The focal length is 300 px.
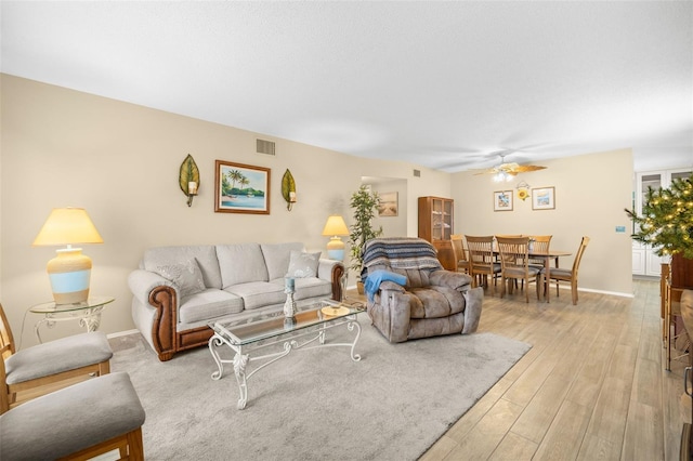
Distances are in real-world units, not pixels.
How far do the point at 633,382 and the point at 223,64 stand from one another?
4028 mm

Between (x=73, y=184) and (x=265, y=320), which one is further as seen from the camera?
(x=73, y=184)

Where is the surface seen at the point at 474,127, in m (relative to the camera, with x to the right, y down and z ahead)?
(1.70, -1.37, 3.94)

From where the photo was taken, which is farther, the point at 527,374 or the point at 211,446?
the point at 527,374

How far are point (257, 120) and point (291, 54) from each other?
1.56 metres

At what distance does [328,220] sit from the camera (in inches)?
183

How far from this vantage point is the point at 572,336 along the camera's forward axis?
123 inches

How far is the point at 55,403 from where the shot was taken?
115 cm

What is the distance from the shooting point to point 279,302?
319 cm

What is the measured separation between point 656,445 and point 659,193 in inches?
75.9

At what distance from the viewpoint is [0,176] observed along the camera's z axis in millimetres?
2574

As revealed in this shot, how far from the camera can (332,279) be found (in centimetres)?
372

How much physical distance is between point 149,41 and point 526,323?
14.9 feet

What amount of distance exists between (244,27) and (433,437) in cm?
280

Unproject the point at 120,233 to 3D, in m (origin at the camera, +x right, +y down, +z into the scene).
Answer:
(-2.40, 0.03, 3.15)

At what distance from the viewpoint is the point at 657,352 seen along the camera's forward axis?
270cm

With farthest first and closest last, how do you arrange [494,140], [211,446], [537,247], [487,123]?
1. [537,247]
2. [494,140]
3. [487,123]
4. [211,446]

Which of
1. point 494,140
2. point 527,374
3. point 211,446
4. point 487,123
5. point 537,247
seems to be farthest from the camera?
point 537,247

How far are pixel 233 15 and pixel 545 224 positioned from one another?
6247 millimetres

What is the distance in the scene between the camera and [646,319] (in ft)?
12.0

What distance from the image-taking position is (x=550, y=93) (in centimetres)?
296

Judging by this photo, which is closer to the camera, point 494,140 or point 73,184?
point 73,184

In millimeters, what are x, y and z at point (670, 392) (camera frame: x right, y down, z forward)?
(2242, 1119, 2049)
